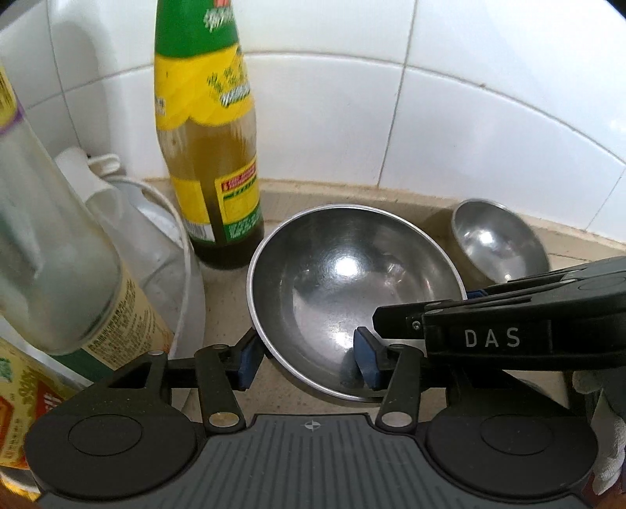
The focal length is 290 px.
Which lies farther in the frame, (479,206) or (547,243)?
(547,243)

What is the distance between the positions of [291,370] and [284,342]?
2.1 cm

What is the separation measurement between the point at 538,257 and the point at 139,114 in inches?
15.93

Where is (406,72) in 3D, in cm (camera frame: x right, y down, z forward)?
(7.4, -15.0, 18.2)

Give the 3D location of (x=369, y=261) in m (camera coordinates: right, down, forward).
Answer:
(0.036, -0.003, 0.180)

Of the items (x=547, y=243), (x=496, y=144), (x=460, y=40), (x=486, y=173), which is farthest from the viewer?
(x=547, y=243)

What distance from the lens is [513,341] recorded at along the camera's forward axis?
0.208 feet

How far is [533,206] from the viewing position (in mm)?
267

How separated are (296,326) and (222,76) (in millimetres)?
146

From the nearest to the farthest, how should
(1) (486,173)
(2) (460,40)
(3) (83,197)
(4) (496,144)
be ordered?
(2) (460,40) < (3) (83,197) < (4) (496,144) < (1) (486,173)

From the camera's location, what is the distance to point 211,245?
0.734ft

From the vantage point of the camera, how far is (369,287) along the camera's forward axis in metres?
0.178

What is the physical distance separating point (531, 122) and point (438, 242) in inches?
6.47

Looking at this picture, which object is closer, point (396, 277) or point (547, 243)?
point (396, 277)

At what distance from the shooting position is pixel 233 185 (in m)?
0.188

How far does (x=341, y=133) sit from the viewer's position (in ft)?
0.762

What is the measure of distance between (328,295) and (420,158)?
0.538 feet

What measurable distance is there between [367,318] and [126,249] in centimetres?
17.2

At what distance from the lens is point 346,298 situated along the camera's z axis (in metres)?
0.173

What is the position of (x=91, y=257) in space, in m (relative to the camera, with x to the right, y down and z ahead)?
(-0.079, -0.003, 0.083)

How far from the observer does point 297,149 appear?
247 millimetres

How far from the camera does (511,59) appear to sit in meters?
0.151

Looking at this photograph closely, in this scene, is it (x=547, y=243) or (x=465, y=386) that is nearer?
(x=465, y=386)
